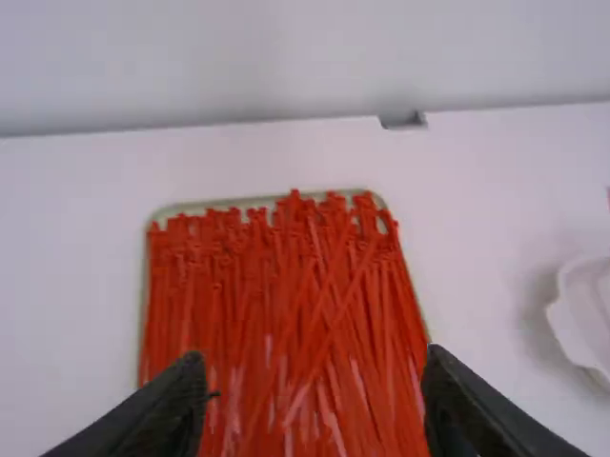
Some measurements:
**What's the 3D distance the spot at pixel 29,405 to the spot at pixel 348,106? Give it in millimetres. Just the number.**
483

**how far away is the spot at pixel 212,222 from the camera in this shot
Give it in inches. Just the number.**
15.3

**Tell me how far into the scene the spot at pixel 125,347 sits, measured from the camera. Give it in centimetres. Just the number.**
32.6

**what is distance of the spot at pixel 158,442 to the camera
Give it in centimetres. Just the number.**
6.7

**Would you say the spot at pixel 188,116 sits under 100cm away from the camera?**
yes

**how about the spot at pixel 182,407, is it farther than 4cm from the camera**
yes

